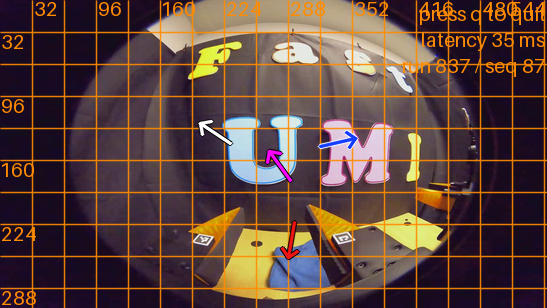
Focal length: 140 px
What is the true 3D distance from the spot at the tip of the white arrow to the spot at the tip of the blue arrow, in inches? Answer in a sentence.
As the crow flies, the spot at the tip of the white arrow to the spot at the tip of the blue arrow is 27.6 inches.
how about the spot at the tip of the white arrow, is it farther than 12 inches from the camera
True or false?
true
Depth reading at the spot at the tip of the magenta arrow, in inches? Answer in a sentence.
Looking through the camera, the spot at the tip of the magenta arrow is about 22.4 inches away.
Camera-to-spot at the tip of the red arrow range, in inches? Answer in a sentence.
The camera's distance to the spot at the tip of the red arrow comes out to 14.3 inches.
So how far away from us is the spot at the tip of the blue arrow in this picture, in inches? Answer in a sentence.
The distance from the camera to the spot at the tip of the blue arrow is 19.3 inches.
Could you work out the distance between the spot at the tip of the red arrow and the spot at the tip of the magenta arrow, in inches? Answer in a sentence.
The spot at the tip of the red arrow and the spot at the tip of the magenta arrow sit about 19.3 inches from each other.
